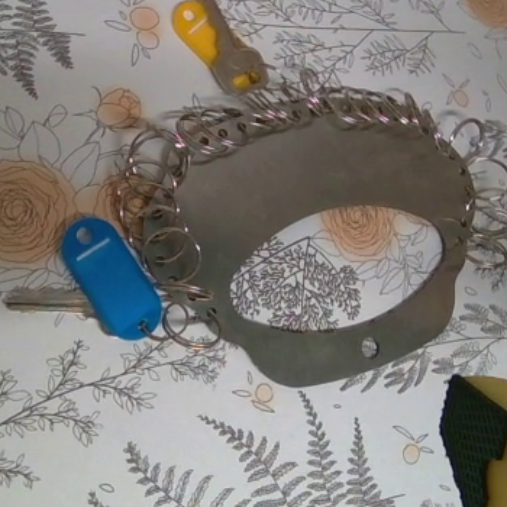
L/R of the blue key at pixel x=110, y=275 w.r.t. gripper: left
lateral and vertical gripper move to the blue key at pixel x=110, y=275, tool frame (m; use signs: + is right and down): -0.031, 0.043
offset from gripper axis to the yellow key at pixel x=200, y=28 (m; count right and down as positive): 0.002, -0.031
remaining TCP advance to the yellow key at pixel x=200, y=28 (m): 0.187
